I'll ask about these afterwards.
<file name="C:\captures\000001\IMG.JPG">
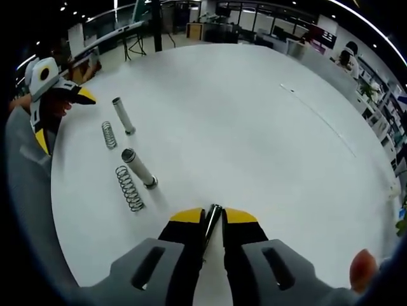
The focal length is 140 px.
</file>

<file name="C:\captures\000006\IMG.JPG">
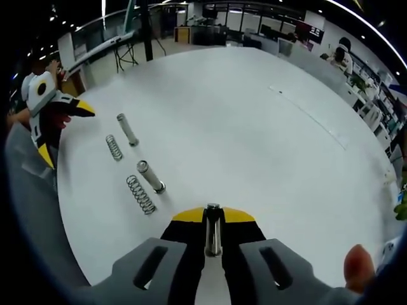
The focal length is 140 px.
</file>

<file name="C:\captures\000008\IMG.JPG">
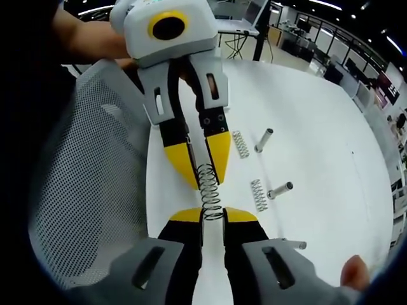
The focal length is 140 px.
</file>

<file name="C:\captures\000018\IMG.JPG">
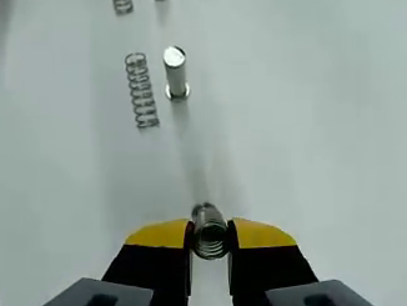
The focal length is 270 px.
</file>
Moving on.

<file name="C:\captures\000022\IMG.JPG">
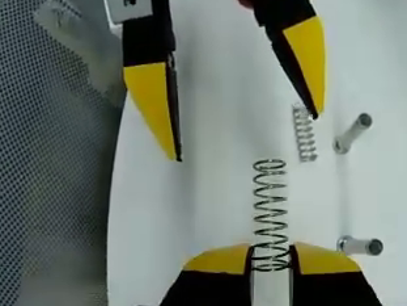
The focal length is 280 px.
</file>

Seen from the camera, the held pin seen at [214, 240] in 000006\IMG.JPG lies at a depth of 113mm.
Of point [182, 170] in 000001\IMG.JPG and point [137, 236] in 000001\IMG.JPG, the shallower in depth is point [137, 236] in 000001\IMG.JPG.
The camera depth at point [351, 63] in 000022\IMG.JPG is 247mm.
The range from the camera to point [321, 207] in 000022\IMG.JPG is 211mm.
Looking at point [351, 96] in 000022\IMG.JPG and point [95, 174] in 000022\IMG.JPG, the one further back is point [95, 174] in 000022\IMG.JPG.
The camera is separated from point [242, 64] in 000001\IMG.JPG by 370mm.
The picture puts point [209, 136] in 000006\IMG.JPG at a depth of 211mm.
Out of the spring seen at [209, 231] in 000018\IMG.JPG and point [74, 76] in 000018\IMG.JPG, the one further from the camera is point [74, 76] in 000018\IMG.JPG.
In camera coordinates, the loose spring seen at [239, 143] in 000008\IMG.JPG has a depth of 242mm.
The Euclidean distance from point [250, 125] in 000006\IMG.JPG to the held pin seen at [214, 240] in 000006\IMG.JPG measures 195mm.
